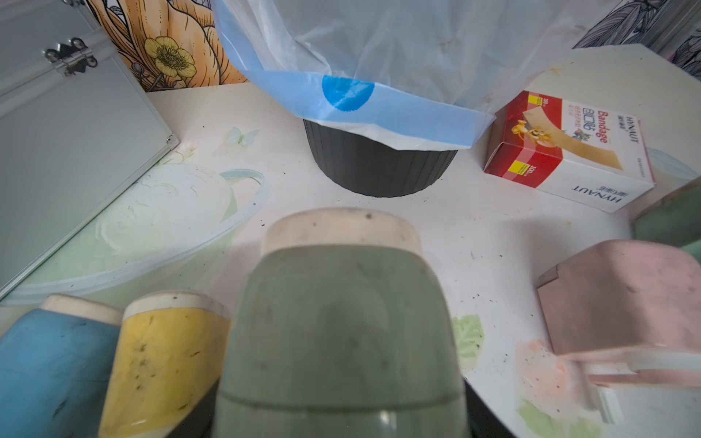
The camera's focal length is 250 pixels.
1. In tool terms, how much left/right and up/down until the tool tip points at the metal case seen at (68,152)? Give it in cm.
left: 25.8, up: 3.0
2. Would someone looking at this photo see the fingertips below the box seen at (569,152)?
yes
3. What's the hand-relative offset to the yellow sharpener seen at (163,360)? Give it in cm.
left: 9.1, down: 3.1, forward: 1.7
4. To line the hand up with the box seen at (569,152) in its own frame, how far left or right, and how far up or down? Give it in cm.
right: 23.2, up: 2.6
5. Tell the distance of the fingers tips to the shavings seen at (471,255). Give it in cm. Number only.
19.3
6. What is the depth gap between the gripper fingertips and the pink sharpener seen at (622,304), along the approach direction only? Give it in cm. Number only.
4.5
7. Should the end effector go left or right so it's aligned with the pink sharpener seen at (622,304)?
right
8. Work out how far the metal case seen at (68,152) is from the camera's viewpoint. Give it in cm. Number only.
23.1
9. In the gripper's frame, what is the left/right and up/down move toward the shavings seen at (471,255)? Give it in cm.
right: 12.7, down: 5.6
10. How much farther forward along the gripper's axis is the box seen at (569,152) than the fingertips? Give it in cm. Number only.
18.7
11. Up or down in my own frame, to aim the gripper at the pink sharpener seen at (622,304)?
down
